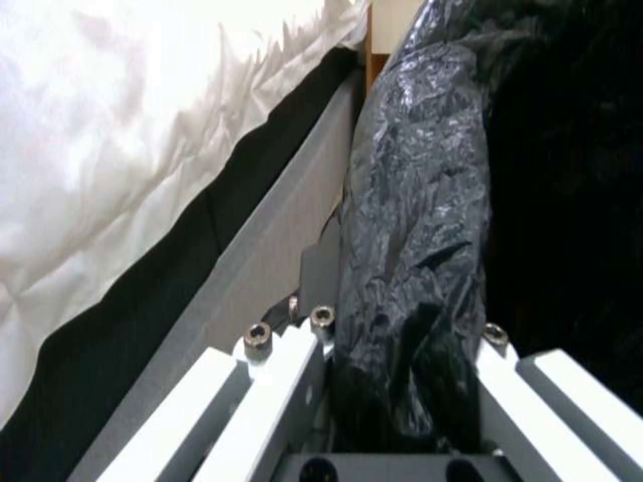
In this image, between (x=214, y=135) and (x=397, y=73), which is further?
(x=214, y=135)

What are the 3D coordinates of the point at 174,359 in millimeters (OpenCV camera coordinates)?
(-178, 111, 404)

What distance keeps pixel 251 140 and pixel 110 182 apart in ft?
1.047

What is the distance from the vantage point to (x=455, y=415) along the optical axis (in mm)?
72

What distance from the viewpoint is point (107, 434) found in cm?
33.5

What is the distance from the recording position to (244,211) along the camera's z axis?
0.559 m

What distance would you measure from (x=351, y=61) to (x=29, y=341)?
1112 mm

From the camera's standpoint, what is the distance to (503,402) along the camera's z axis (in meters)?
0.067

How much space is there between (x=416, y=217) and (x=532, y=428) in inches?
1.68

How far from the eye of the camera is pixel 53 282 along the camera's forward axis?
23.3cm

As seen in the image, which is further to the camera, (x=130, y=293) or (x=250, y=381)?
(x=130, y=293)

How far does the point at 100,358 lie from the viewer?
1.056ft

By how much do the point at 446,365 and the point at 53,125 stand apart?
0.258m

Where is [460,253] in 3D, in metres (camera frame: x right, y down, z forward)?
(0.035, 0.003, 0.081)

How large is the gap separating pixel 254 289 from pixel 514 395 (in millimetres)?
502

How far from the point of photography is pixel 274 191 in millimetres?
646

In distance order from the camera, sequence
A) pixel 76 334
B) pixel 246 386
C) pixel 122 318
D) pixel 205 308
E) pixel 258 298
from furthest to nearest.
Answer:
pixel 258 298, pixel 205 308, pixel 122 318, pixel 76 334, pixel 246 386

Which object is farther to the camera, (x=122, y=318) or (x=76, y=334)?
(x=122, y=318)

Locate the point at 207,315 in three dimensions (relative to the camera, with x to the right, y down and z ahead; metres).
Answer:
(-0.152, 0.078, 0.449)

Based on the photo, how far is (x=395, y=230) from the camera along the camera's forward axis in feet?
0.282

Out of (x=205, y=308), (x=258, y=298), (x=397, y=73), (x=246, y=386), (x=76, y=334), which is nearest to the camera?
(x=246, y=386)

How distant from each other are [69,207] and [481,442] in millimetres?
267

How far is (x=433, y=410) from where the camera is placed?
0.075 metres
